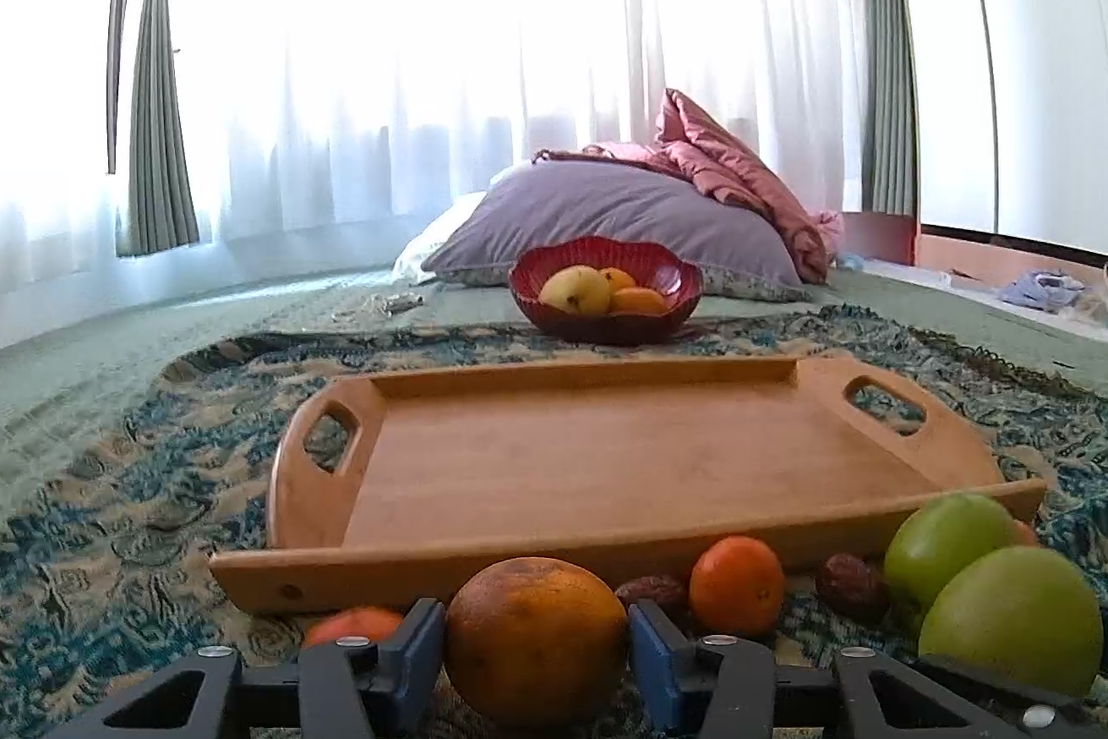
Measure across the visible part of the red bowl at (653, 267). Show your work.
Real size ~ 21.5 cm
Edges: (510, 283), (700, 297)
Size in the image = sqrt((700 - 510)**2 + (297 - 283)**2) = 191 px
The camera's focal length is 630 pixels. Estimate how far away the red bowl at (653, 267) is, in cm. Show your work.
Depth = focal length * real size / size in the image = 630 * 21.5 / 191 = 70.9 cm
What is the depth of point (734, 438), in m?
0.359
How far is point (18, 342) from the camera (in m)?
1.072
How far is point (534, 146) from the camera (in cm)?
161.2
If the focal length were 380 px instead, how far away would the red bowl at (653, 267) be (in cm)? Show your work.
Depth = focal length * real size / size in the image = 380 * 21.5 / 191 = 42.8 cm
